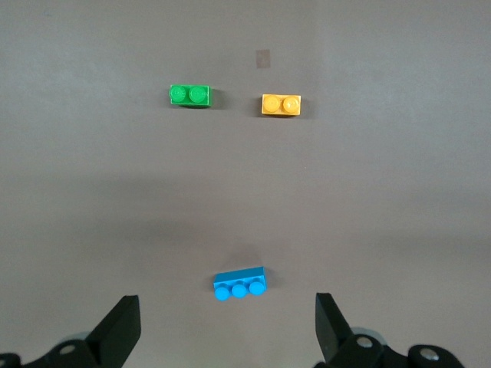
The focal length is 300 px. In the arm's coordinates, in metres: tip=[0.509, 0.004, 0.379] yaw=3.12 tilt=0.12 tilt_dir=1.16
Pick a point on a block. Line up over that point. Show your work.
Block: pixel (241, 283)
Going straight down, the gripper lands at: (252, 178)
Offset right in the picture ~ -0.021 m
Offset up in the picture ~ -0.186 m
Picture right, in the arm's axes = (cos(yaw), sin(yaw)) = (cos(3.12), sin(3.12)) = (-1.000, 0.022)
Picture up, in the arm's axes = (-sin(yaw), cos(yaw)) = (-0.022, -1.000)
Move = offset right * picture right + offset up * picture up = -0.021 * (-1.000, 0.022) + (-0.186) * (-0.022, -1.000) = (0.025, 0.186) m
Goal = tip + move = (0.509, 0.004) + (0.025, 0.186) = (0.534, 0.190) m
Distance to move = sqrt(0.025**2 + 0.186**2) = 0.188 m
Lined up already (within 0.02 m)? 0.188 >= 0.02, so no
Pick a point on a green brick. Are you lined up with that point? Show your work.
Green brick: pixel (185, 95)
Going straight down, the gripper lands at: (252, 178)
Offset right in the picture ~ -0.104 m
Offset up in the picture ~ 0.145 m
Picture right, in the arm's axes = (cos(yaw), sin(yaw)) = (cos(3.12), sin(3.12)) = (-1.000, 0.022)
Picture up, in the arm's axes = (-sin(yaw), cos(yaw)) = (-0.022, -1.000)
Move = offset right * picture right + offset up * picture up = -0.104 * (-1.000, 0.022) + 0.145 * (-0.022, -1.000) = (0.101, -0.147) m
Goal = tip + move = (0.509, 0.004) + (0.101, -0.147) = (0.610, -0.143) m
Distance to move = sqrt(0.101**2 + (-0.147)**2) = 0.178 m
Lined up (within 0.02 m)? 0.178 >= 0.02, so no
